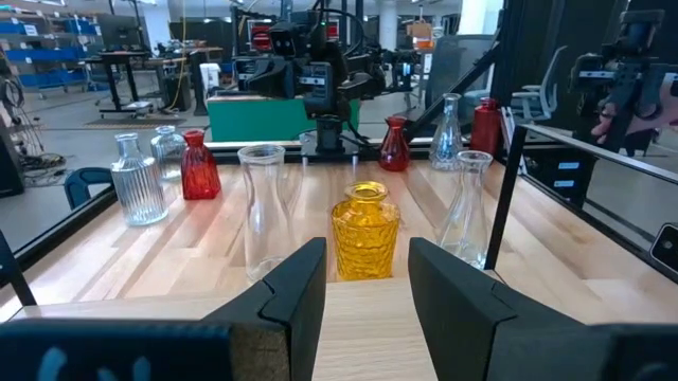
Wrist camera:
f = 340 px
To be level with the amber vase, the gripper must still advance 213 mm.
